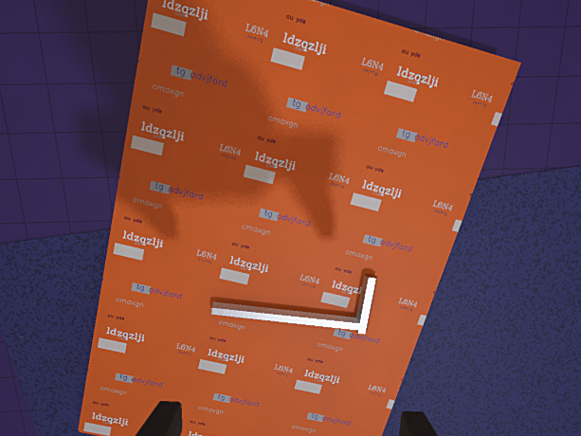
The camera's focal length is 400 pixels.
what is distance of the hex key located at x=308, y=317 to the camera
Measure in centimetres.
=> around 20.1cm
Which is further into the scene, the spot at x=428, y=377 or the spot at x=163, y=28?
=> the spot at x=428, y=377
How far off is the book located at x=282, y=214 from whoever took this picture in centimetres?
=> around 19.4cm
